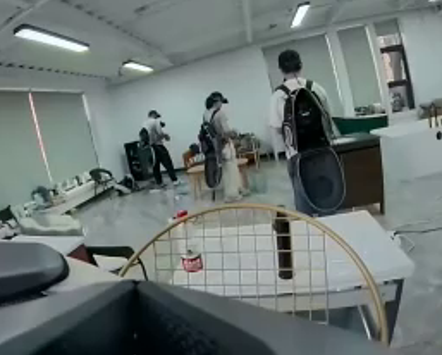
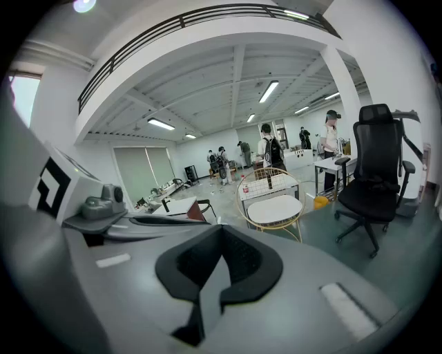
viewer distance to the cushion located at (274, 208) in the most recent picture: 0.73 m
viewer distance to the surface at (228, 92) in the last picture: 2.43 m
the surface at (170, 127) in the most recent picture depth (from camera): 2.94 m
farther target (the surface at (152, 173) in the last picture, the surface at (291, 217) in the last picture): the surface at (152, 173) in the last picture
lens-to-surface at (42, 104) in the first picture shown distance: 4.06 m
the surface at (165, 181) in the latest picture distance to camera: 5.00 m
